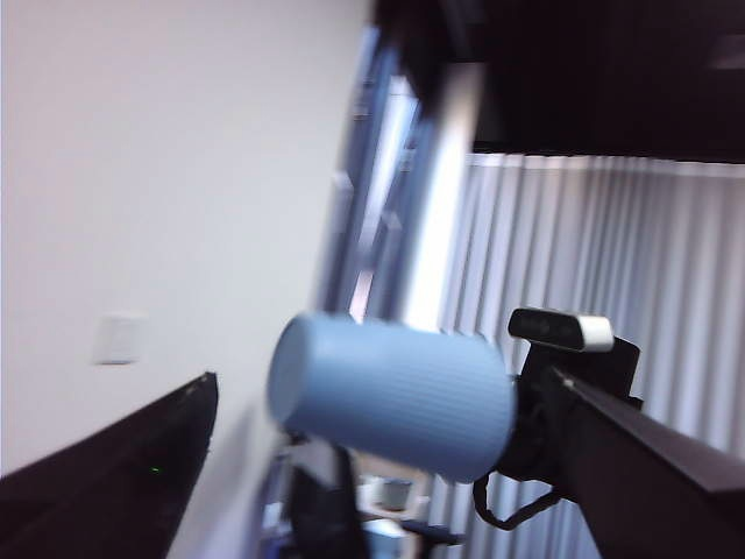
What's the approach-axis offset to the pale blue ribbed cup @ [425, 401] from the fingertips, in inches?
3.9
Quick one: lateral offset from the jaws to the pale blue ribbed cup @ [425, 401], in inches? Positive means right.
0.8
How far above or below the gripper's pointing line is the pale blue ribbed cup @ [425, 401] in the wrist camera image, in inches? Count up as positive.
-2.7
